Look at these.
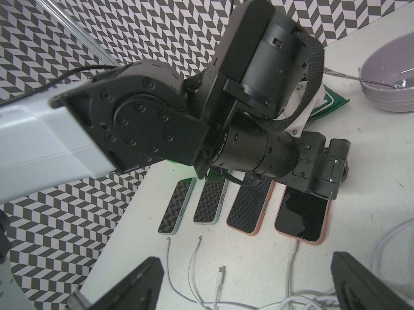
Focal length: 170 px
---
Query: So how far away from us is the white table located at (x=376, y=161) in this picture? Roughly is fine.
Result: approximately 21 cm
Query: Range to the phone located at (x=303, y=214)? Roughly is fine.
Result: approximately 23 cm
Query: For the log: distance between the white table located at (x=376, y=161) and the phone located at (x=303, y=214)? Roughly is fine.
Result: approximately 12 cm
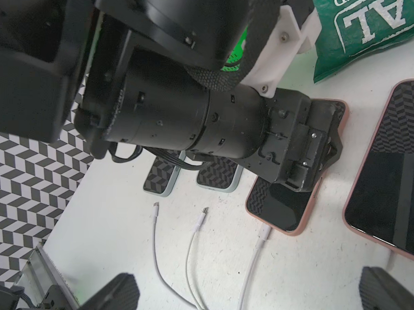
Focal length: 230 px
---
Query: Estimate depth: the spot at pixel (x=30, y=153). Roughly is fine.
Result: approximately 58 cm
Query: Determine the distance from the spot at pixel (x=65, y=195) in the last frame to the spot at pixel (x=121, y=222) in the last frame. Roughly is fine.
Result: approximately 32 cm
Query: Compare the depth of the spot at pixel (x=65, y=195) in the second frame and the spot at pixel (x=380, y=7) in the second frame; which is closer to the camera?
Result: the spot at pixel (x=380, y=7) in the second frame
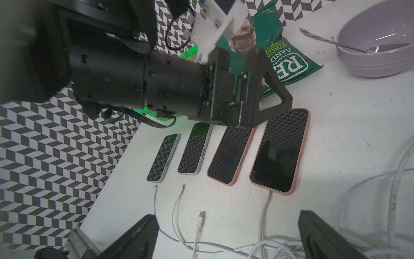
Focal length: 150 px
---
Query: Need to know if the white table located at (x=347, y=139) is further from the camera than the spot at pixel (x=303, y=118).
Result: no
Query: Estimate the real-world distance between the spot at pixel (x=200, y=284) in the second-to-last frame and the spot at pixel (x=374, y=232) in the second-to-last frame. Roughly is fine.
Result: approximately 18 cm
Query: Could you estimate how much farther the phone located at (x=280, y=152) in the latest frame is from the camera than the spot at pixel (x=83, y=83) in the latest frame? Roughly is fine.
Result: approximately 12 cm
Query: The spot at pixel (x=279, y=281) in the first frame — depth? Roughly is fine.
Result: approximately 21 cm
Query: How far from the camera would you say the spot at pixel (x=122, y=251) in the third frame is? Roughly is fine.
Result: approximately 6 cm
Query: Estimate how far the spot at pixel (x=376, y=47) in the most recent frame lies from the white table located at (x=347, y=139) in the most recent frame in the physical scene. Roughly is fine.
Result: approximately 16 cm
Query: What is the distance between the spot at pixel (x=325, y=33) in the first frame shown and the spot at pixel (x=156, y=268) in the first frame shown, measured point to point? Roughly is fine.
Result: approximately 59 cm
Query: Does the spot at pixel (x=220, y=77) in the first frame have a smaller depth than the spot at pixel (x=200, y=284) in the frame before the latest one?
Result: yes
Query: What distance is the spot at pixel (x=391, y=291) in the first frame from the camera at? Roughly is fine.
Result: approximately 5 cm
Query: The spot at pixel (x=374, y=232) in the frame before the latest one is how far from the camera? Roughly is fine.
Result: approximately 17 cm
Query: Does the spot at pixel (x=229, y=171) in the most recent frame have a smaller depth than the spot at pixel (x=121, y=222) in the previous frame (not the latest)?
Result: yes
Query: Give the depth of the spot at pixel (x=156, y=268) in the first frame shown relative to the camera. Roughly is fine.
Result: approximately 8 cm
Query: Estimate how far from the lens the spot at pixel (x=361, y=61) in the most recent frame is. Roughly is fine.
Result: approximately 20 cm
